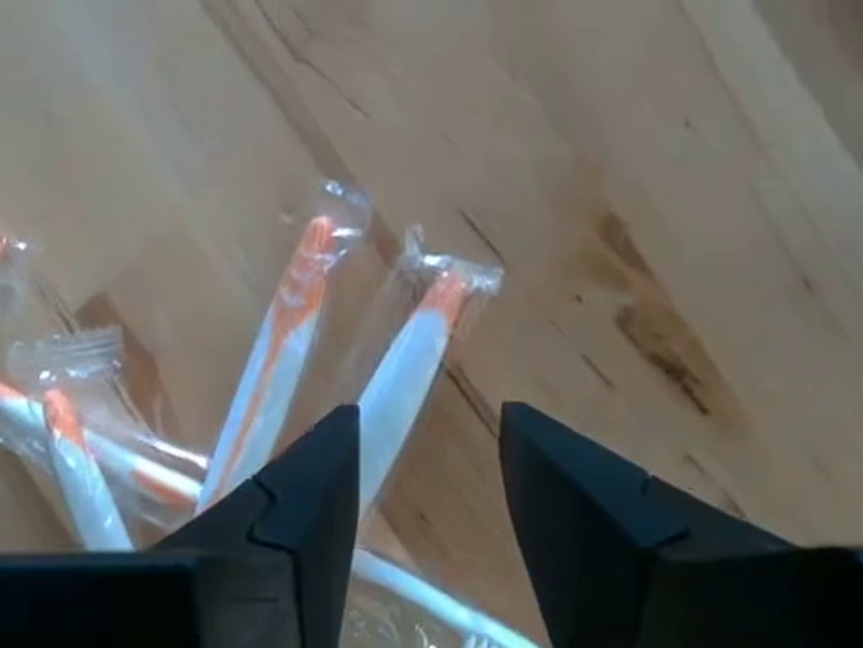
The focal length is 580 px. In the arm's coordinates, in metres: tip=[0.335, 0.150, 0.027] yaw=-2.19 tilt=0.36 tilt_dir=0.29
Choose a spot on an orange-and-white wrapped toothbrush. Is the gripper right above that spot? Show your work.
Orange-and-white wrapped toothbrush: at (400, 377)
Spot straight below the gripper: (466, 381)
Gap right in the picture ≈ -0.015 m
Gap up in the picture ≈ 0.002 m
Picture right, in the arm's axes = (cos(yaw), sin(yaw)) = (cos(-2.19), sin(-2.19)) = (-0.580, -0.814)
Picture up, in the arm's axes = (-sin(yaw), cos(yaw)) = (0.814, -0.580)
Move = gap right × picture right + gap up × picture up = -0.015 × (-0.580, -0.814) + 0.002 × (0.814, -0.580) = (0.010, 0.011) m
Target = tip + move = (0.335, 0.150) + (0.010, 0.011) = (0.345, 0.161) m
Length of the move = √(0.010² + 0.011²) = 0.015 m
Lined up (within 0.02 m)? 0.015 < 0.02, so yes
